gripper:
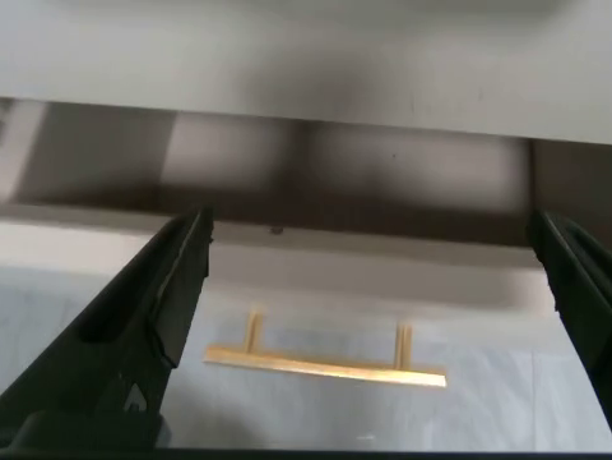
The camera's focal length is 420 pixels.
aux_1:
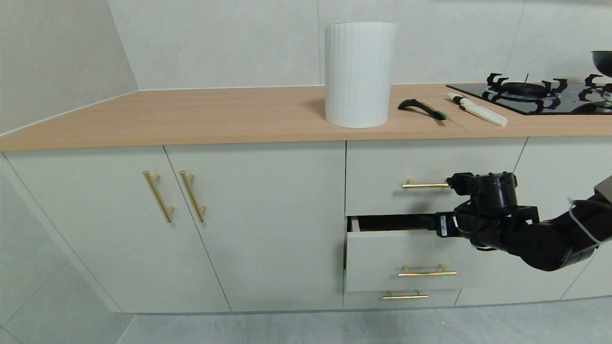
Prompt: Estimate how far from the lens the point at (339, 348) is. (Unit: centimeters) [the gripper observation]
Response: 66.9

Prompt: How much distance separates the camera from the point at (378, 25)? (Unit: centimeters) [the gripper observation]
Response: 15.3

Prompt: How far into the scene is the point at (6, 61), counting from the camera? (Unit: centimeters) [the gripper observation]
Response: 19.3

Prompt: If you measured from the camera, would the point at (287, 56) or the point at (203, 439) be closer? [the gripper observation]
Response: point at (287, 56)

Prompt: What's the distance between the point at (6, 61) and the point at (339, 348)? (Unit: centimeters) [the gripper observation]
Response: 57.5

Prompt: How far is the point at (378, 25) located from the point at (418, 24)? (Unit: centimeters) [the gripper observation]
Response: 1.5

